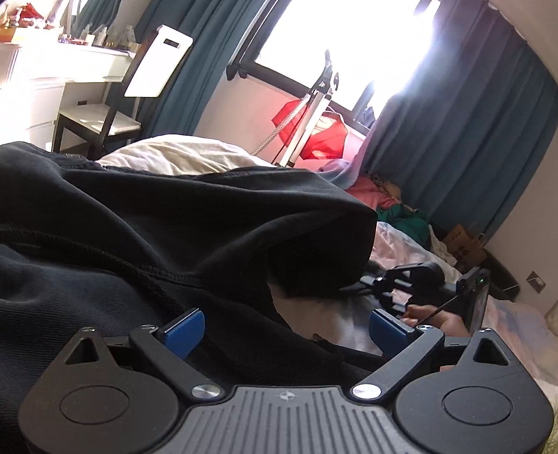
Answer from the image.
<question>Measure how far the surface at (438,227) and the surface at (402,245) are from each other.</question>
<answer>4 ft</answer>
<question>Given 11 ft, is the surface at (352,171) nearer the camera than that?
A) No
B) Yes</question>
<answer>B)</answer>
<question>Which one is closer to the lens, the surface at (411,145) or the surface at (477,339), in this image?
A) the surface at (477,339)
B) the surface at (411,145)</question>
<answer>A)</answer>
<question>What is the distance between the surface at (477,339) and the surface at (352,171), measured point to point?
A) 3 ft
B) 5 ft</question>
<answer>B)</answer>
